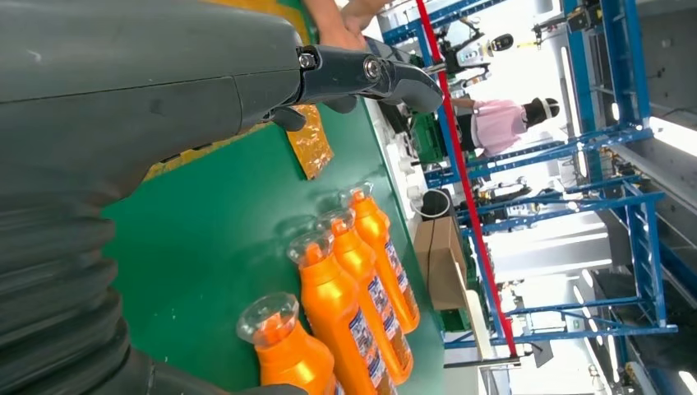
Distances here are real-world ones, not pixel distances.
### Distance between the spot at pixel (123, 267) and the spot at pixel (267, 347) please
Roughly 13.5 cm in a straight line.

